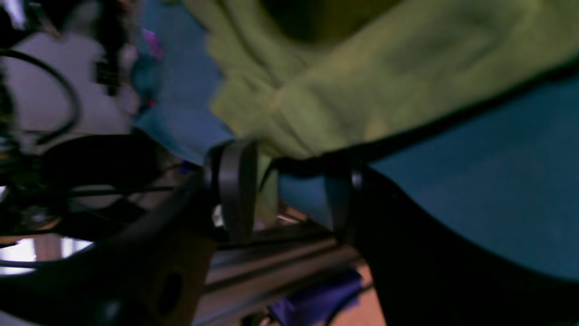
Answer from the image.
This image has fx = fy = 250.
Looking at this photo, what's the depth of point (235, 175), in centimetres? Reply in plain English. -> Point (235, 175) has a depth from the camera of 8.4 centimetres.
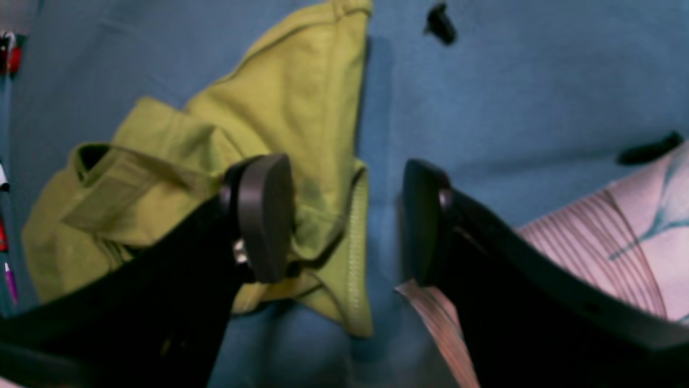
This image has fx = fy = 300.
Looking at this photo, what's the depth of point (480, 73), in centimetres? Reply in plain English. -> Point (480, 73) has a depth from the camera of 12.1 centimetres.
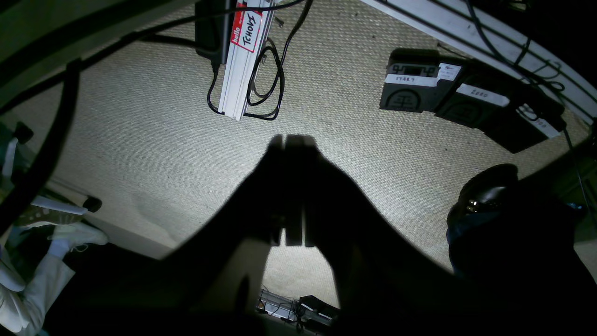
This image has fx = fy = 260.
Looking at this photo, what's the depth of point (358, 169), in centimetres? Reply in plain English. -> Point (358, 169) has a depth from the camera of 75.0 centimetres.
